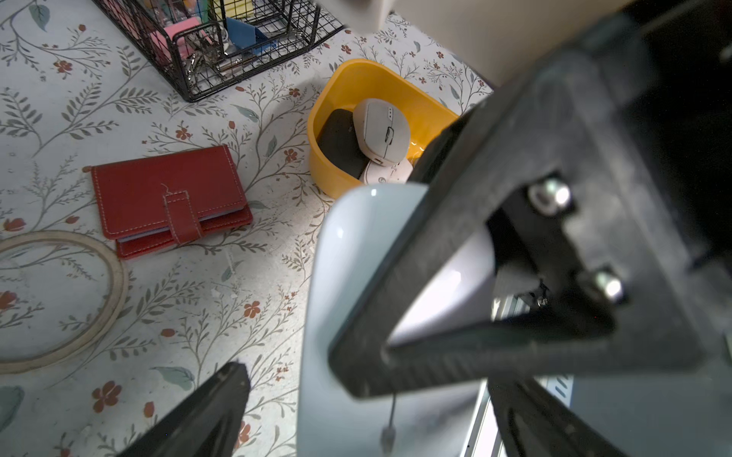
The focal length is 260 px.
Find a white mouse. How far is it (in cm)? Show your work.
Pixel: (379, 121)
Edges: (375, 98), (390, 166)
Size in the image = √((390 − 375)² + (166 − 98)²) = 70 px
Actual size ≈ 7.5 cm
Depth = focal length × actual size / size in the image = 260 × 7.5 / 70 = 27.9 cm
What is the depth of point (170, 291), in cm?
21.3
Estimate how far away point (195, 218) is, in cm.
21.8
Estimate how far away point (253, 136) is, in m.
0.288
